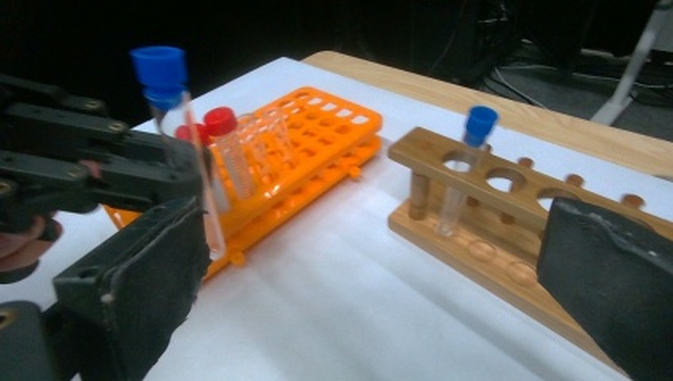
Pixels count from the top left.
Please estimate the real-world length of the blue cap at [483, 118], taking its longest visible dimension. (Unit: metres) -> Around 0.022 metres.
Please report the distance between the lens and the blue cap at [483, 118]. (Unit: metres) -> Around 0.189 metres.
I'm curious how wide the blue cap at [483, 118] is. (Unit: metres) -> Around 0.014 metres.
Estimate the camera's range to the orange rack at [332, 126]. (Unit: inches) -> Around 13.2 inches.
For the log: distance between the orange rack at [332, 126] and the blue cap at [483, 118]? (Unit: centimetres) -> Around 17.1 centimetres.
